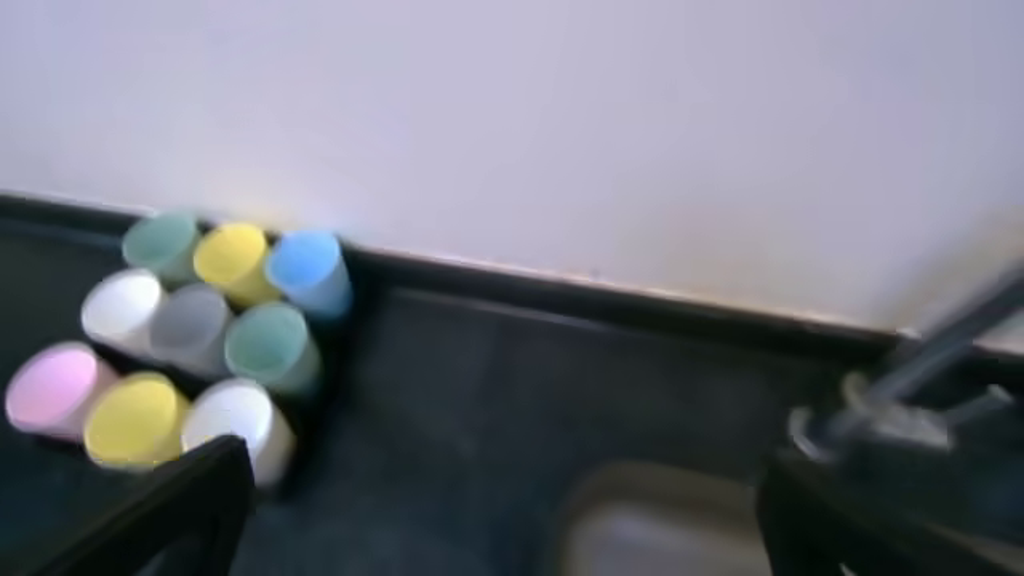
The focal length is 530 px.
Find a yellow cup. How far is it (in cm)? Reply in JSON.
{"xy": [232, 250], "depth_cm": 54.2}
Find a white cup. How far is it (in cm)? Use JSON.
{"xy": [236, 410], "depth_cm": 44.3}
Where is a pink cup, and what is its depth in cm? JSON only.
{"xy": [58, 383], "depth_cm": 48.4}
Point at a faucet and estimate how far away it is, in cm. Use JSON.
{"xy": [876, 415], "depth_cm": 41.4}
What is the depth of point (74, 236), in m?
0.701
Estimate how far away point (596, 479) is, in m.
0.465
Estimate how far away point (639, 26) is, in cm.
30.1
